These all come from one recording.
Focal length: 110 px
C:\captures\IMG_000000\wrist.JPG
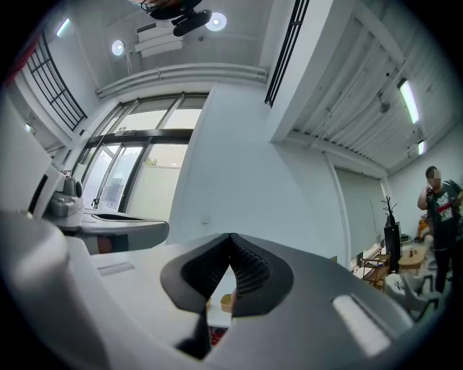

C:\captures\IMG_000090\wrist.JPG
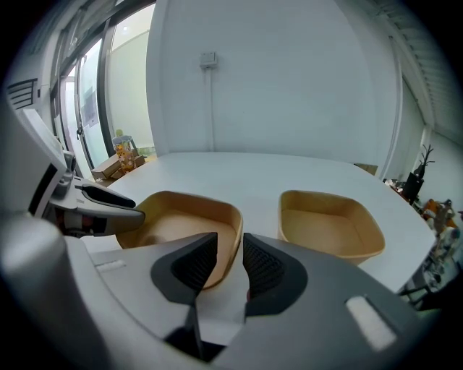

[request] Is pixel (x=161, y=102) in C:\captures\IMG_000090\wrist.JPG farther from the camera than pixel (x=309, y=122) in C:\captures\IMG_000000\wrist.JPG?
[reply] no
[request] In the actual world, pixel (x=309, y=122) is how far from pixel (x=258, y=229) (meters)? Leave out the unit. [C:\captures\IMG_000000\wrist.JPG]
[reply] 1.75
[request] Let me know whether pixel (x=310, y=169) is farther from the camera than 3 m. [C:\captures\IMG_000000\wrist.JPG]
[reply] no
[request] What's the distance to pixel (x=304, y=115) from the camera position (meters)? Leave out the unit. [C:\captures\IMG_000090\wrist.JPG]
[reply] 0.49
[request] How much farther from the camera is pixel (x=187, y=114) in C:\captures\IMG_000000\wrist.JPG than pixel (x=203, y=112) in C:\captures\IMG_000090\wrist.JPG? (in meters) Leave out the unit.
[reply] 1.68
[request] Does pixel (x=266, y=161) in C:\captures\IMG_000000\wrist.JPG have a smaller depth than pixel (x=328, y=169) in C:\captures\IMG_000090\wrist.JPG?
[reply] no
